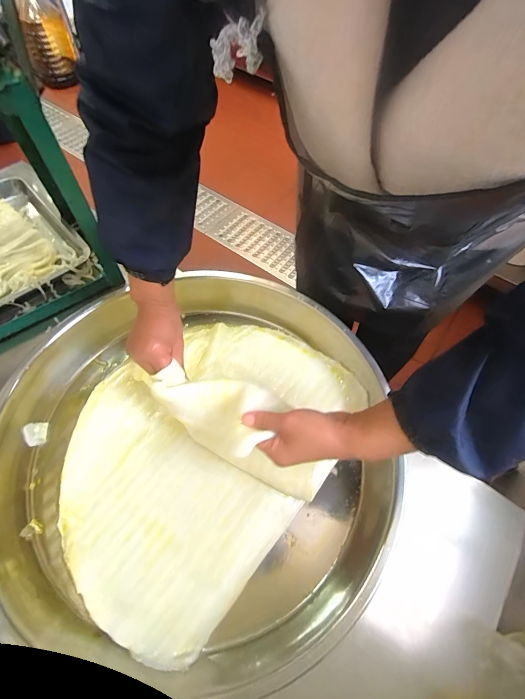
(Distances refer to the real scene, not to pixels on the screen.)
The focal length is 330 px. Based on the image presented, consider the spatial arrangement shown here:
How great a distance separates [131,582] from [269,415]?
268mm

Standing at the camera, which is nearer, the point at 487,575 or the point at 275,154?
the point at 487,575

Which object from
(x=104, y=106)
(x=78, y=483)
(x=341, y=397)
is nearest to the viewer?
(x=104, y=106)

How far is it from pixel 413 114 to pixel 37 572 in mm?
584

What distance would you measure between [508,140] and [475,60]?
0.037 metres

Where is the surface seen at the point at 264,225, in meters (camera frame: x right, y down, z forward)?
(0.008, -0.560, 1.502)

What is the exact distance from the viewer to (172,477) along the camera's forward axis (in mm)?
459

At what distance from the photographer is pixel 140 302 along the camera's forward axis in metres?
0.408

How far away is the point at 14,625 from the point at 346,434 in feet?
1.402

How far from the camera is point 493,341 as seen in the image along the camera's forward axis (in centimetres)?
25.6

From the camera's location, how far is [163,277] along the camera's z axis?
15.34 inches

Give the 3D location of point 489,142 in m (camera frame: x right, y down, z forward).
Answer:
(0.104, -0.095, 0.151)

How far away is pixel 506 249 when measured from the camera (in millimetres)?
494

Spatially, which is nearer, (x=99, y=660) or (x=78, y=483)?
(x=99, y=660)

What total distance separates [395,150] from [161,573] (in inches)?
18.71

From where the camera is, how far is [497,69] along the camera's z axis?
124 millimetres

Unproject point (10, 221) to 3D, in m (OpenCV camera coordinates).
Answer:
(-0.494, -0.251, 0.651)

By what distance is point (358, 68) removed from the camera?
0.518 feet

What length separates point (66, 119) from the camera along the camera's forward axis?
480 millimetres

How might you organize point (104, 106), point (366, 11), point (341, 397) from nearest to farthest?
point (366, 11)
point (104, 106)
point (341, 397)

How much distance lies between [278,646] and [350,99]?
19.31 inches

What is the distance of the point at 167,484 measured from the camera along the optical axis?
455mm

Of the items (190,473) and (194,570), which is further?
(190,473)
